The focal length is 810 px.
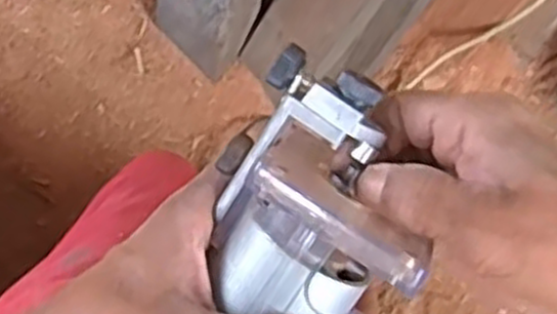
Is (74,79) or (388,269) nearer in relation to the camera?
(388,269)

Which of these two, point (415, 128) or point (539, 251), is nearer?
point (539, 251)

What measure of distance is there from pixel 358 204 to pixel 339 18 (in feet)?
2.61

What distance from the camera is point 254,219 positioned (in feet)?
1.21

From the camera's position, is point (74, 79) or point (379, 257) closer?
point (379, 257)

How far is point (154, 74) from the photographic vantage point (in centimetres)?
132.3

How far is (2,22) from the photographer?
131.7 centimetres

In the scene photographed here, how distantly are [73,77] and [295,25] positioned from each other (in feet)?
1.31

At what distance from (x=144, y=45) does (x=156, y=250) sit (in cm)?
100.8

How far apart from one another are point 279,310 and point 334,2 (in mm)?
819

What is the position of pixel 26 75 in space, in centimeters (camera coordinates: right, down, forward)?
(-42.1, -13.5, 131.1)

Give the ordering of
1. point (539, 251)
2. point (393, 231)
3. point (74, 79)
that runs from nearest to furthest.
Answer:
point (539, 251) → point (393, 231) → point (74, 79)

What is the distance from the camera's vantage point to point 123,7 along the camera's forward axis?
1.34 metres

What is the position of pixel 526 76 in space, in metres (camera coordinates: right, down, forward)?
(0.403, -0.133, 1.369)

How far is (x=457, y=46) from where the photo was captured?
1.31m

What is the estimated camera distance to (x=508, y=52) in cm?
131.9

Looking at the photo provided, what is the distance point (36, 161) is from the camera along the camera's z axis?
128.0 centimetres

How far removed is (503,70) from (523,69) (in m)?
0.04

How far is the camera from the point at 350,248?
0.33 m

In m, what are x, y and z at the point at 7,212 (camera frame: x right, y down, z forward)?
(-0.434, 0.091, 1.271)

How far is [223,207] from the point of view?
1.228 ft

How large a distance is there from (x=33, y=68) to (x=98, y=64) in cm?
11.0

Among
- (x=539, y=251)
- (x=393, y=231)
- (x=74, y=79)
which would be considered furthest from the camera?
(x=74, y=79)
